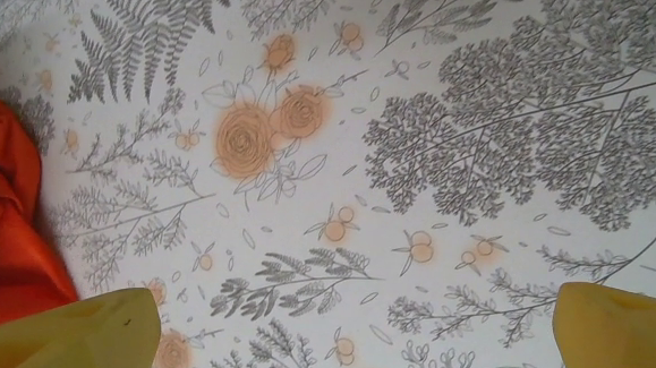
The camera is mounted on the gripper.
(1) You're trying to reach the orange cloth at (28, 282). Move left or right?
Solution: Left.
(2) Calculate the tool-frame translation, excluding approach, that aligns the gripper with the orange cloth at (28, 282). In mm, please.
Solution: Left by 233 millimetres; down by 157 millimetres.
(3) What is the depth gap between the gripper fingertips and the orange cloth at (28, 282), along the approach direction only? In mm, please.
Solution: Approximately 175 millimetres.
